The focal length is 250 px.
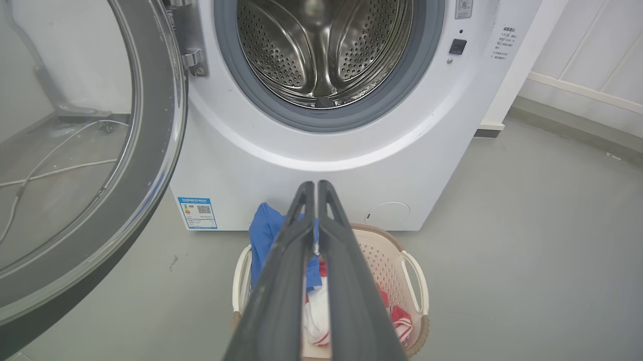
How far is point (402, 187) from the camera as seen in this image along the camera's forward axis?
55.9 centimetres

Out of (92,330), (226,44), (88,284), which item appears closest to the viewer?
(88,284)

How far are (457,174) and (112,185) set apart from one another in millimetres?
1018

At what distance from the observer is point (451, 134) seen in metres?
0.47

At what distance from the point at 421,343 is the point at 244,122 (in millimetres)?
451

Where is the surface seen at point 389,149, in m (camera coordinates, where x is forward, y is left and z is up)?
(0.499, -0.141, 0.049)

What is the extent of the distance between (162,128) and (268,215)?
10.29 inches

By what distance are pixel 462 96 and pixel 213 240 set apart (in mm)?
635

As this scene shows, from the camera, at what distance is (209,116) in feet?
1.42

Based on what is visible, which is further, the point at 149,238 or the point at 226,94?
the point at 149,238

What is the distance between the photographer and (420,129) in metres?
0.48

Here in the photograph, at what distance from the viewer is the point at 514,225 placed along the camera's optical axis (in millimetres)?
764

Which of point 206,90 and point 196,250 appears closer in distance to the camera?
point 206,90

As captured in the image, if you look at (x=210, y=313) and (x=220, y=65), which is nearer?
(x=220, y=65)

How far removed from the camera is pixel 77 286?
205 millimetres

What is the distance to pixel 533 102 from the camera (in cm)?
153.3

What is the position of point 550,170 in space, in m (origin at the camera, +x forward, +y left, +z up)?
(1.041, -1.007, 0.013)

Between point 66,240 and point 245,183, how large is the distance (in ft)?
1.01

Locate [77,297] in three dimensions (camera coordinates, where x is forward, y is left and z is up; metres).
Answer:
(0.213, 0.220, -0.113)

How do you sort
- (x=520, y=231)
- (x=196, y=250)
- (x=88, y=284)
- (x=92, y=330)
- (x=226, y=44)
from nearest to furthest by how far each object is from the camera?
(x=88, y=284)
(x=226, y=44)
(x=92, y=330)
(x=196, y=250)
(x=520, y=231)

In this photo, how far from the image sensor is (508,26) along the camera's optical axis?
0.36m

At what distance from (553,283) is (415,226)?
38.0 cm

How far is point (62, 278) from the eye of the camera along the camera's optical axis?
19.2 cm
